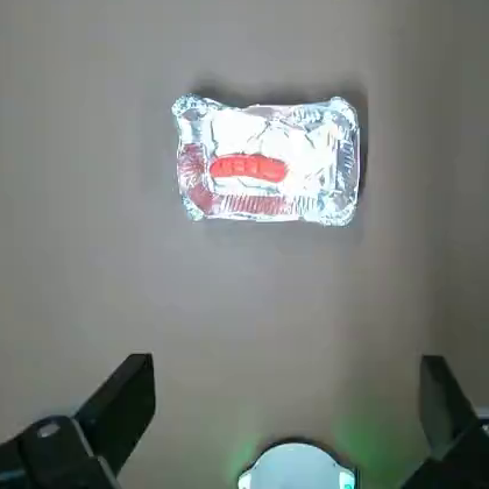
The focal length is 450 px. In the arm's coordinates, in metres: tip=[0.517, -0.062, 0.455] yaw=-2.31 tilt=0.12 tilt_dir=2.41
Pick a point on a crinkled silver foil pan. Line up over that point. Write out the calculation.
Crinkled silver foil pan: at (331, 156)
Spot straight below the gripper: (313, 170)
Error right in the image ≈ 0.024 m
Error up in the image ≈ 0.018 m
Image right, in the arm's axes = (cos(yaw), sin(yaw)) = (cos(-2.31), sin(-2.31)) = (-0.674, -0.739)
Image up, in the arm's axes = (-sin(yaw), cos(yaw)) = (0.739, -0.674)
Move = error right × image right + error up × image up = 0.024 × (-0.674, -0.739) + 0.018 × (0.739, -0.674) = (-0.003, -0.030) m
Goal = tip + move = (0.517, -0.062) + (-0.003, -0.030) = (0.514, -0.092) m
Length of the move = √((-0.003)² + (-0.030)²) = 0.030 m
Lined up already (within 0.02 m)? 0.030 ≥ 0.02, so no
